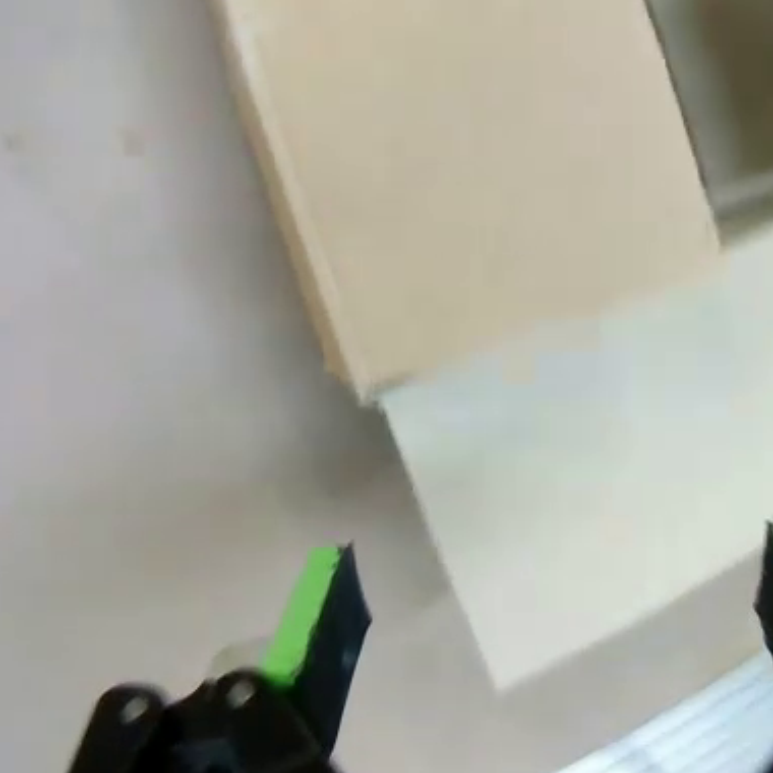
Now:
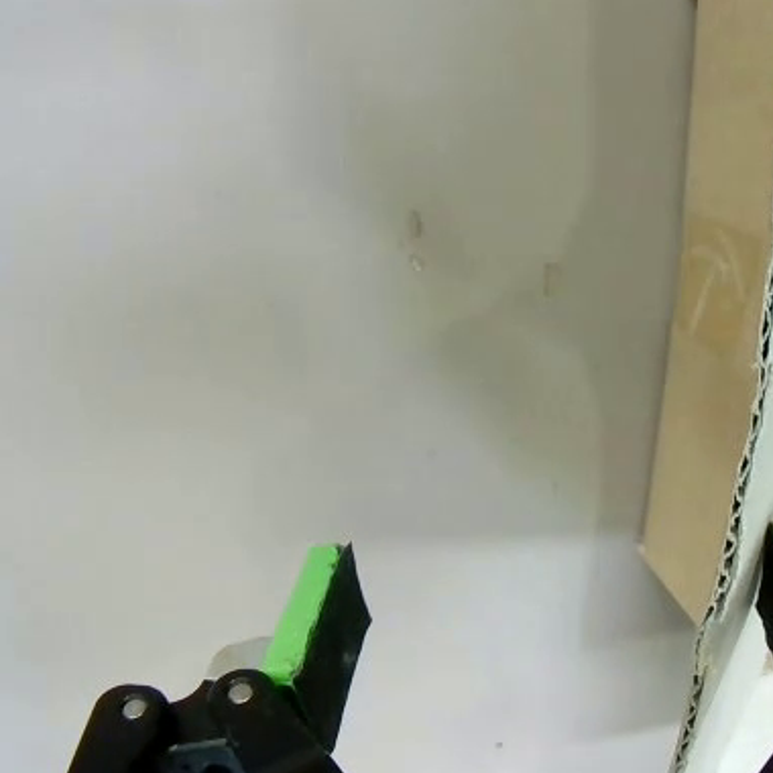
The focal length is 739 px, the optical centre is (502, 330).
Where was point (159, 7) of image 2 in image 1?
out of view
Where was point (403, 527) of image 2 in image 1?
[92, 404]
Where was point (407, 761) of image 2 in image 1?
hidden
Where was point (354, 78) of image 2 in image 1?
out of view
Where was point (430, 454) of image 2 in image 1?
[85, 327]
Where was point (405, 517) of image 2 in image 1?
[89, 394]
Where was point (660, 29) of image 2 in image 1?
out of view
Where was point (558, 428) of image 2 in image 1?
[184, 265]
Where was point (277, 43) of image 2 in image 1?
out of view
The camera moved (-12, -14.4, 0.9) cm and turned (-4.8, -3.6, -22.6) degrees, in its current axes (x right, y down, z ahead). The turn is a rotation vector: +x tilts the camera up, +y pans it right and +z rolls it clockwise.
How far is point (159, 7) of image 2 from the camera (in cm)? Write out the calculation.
Same point in image 1: out of view, so can't triangulate
Depth ≈ 22.5 cm
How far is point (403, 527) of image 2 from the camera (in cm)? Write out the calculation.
Same point in image 1: (92, 404)
Lens distortion: too large to triangulate
Depth ≈ 30.0 cm
